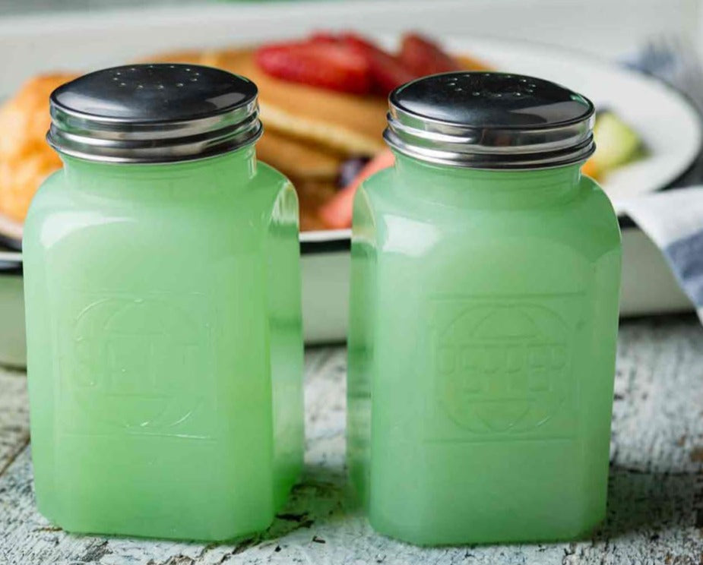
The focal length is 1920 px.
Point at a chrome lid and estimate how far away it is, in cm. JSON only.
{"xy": [154, 114], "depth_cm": 44.8}
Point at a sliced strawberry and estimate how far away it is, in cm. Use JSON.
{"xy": [318, 65], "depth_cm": 64.1}
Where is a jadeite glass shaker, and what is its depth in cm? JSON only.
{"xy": [164, 311], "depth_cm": 45.8}
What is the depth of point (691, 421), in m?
0.533
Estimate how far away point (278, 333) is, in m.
0.480
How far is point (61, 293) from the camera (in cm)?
46.1
